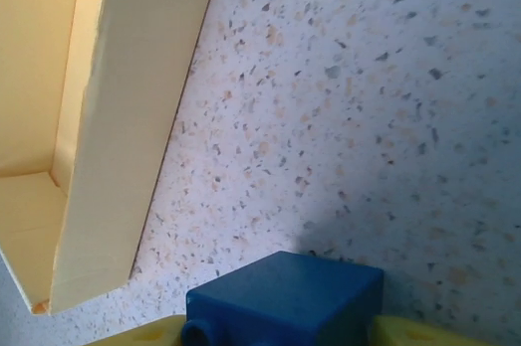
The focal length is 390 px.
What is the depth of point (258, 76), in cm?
12.2
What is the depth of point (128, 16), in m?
0.12
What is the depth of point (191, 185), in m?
0.15
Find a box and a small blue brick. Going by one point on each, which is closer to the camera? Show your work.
Box: pixel (75, 56), depth ≈ 20.0 cm
Small blue brick: pixel (274, 340), depth ≈ 7.4 cm
Depths: 7.4 < 20.0
Answer: small blue brick
